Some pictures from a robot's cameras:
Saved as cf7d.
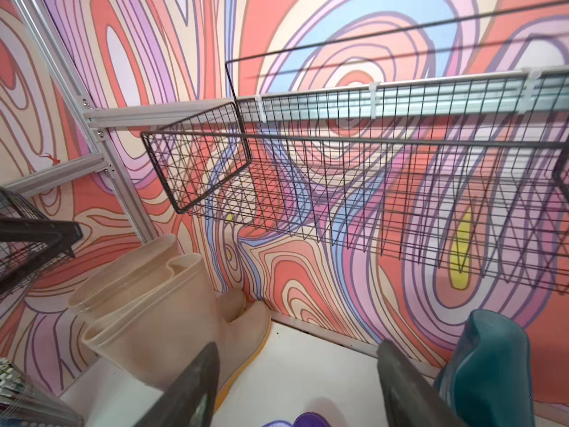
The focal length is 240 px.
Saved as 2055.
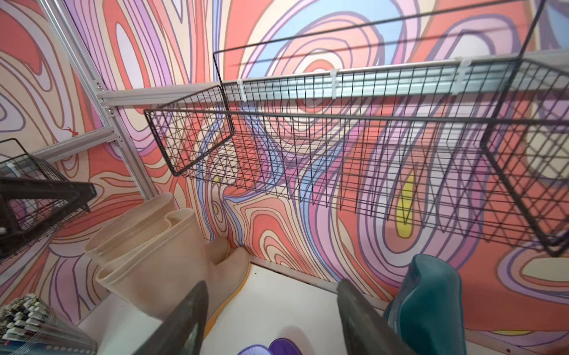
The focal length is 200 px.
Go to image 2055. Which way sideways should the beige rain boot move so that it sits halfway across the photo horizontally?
Right.
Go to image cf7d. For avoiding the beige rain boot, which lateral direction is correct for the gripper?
Right.
